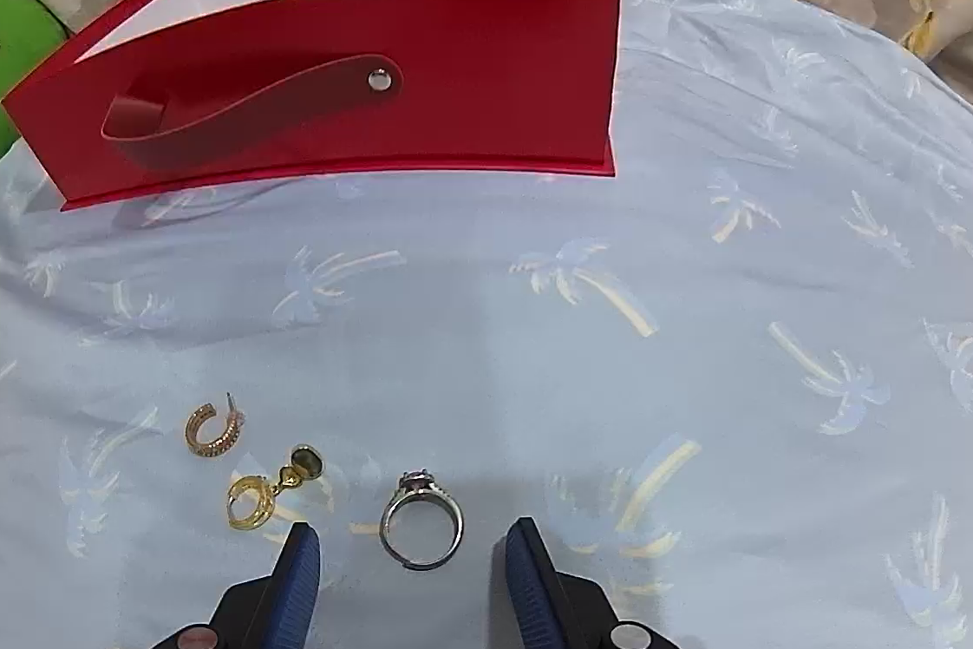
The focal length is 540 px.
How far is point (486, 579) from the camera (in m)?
0.123
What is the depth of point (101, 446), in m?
0.160
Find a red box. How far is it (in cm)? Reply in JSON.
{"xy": [441, 36], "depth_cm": 17.1}
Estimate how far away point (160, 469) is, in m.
0.153
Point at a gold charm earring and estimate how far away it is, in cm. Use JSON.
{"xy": [306, 466], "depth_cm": 14.7}
